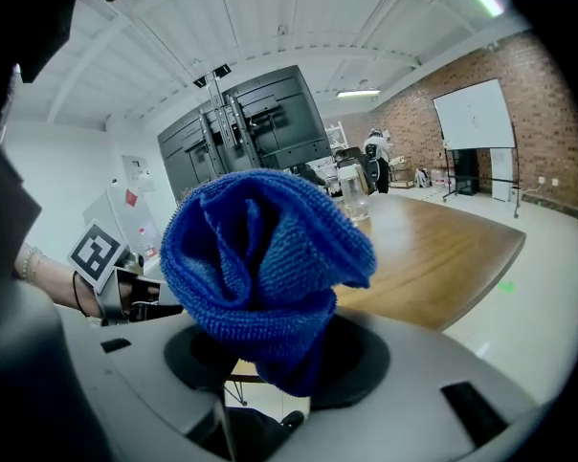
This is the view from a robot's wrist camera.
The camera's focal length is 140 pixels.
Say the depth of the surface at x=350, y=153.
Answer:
1958 mm
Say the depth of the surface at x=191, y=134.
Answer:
718 mm
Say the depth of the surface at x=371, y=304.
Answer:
158 mm
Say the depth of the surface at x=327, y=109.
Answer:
2986 mm
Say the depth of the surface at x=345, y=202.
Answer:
425 mm
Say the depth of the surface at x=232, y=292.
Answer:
59 mm
